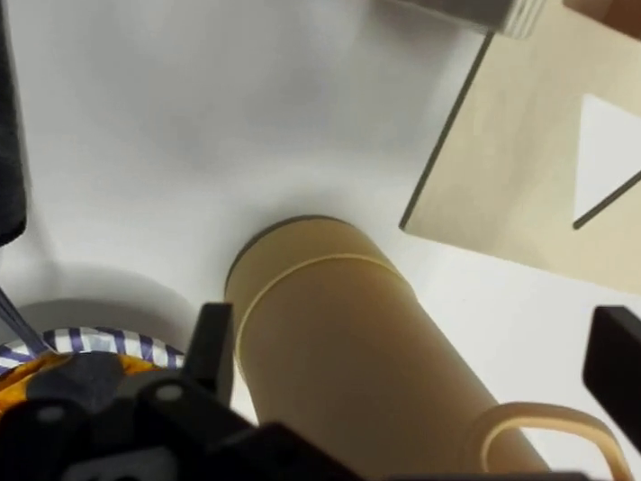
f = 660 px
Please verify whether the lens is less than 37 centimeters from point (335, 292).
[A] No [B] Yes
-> [B]
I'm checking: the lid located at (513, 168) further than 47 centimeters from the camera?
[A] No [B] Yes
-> [A]
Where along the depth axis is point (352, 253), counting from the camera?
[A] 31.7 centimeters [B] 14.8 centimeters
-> [A]
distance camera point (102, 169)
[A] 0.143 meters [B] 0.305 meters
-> [B]
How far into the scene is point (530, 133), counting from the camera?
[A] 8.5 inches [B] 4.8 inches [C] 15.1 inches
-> [A]
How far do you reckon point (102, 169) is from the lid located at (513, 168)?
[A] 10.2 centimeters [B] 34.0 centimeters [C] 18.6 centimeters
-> [C]
